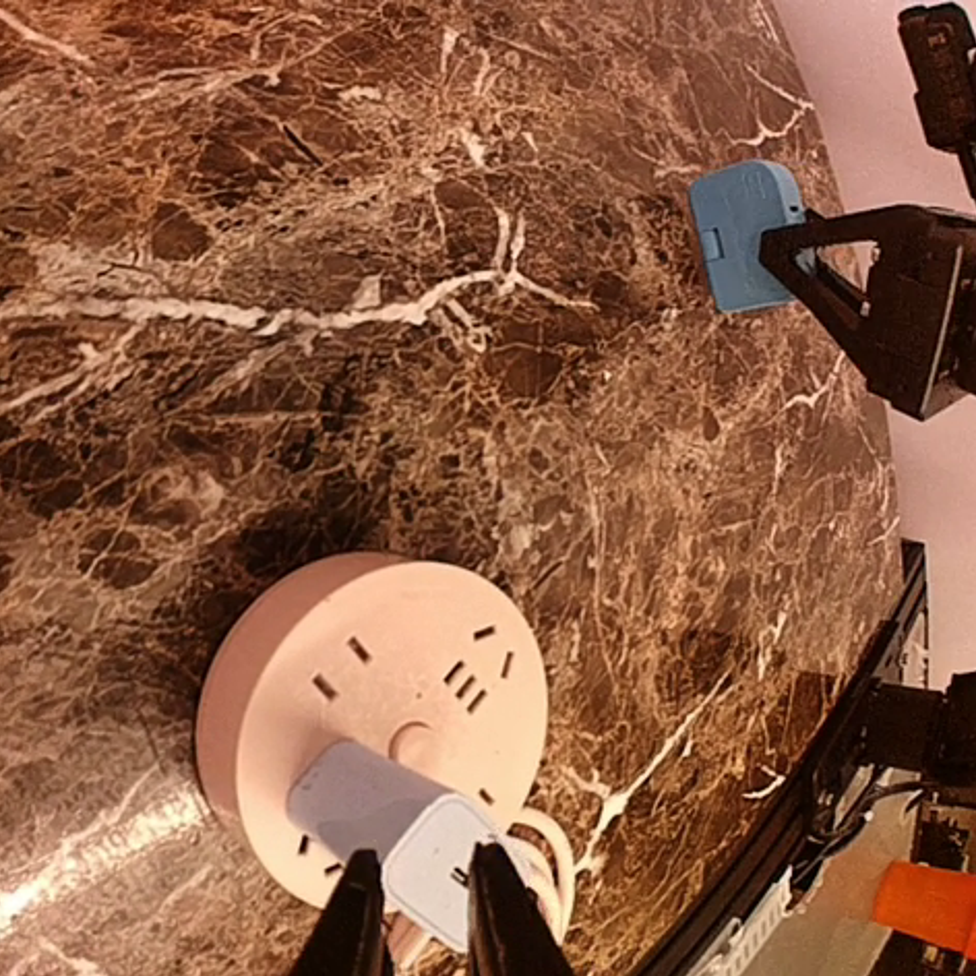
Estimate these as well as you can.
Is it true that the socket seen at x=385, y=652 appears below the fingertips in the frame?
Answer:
no
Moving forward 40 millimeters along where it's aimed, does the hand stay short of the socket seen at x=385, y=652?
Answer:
yes
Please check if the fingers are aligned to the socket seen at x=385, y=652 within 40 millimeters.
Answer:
yes
